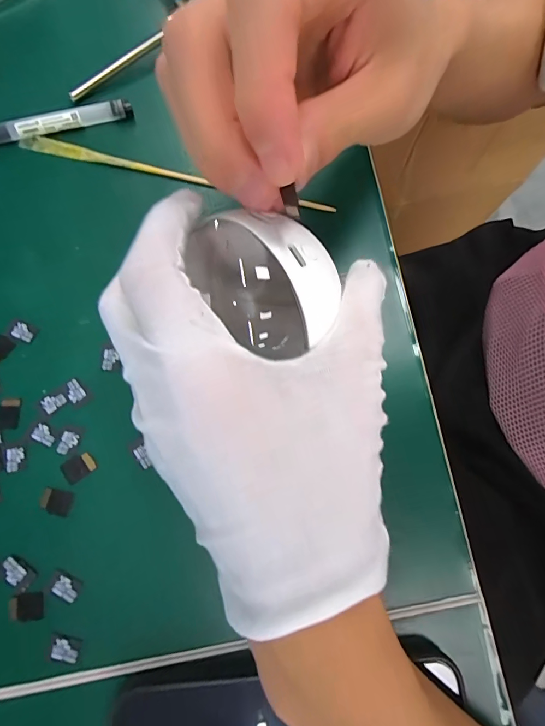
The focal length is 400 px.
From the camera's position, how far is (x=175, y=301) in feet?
0.423

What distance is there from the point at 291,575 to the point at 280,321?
8.9 centimetres

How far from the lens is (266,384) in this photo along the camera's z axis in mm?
130

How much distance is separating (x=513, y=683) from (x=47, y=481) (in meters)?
0.335

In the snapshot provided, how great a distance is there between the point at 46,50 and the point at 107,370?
262mm

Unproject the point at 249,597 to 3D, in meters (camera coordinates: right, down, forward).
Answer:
(-0.008, 0.078, 0.133)

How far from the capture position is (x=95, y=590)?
184mm

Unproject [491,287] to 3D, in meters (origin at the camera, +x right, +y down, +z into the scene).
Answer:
(0.218, -0.075, 0.399)

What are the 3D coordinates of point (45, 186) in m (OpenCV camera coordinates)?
(-0.132, -0.103, 0.233)

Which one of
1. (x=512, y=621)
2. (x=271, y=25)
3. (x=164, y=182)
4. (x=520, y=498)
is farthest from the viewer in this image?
(x=520, y=498)

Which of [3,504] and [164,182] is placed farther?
[164,182]

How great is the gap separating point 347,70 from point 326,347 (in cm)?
9.9

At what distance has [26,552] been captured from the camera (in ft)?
0.612

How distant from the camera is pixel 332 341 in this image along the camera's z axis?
0.150m

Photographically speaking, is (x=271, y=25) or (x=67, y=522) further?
(x=67, y=522)

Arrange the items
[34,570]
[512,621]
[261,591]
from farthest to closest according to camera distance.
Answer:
[512,621], [34,570], [261,591]

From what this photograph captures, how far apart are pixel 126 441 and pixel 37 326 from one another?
0.263 ft

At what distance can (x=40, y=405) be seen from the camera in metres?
0.203

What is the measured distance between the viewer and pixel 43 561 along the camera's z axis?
186 millimetres

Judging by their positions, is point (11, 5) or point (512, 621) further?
point (512, 621)

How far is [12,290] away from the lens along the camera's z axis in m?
0.218

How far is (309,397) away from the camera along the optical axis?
135 millimetres

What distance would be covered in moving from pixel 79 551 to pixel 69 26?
0.366 metres
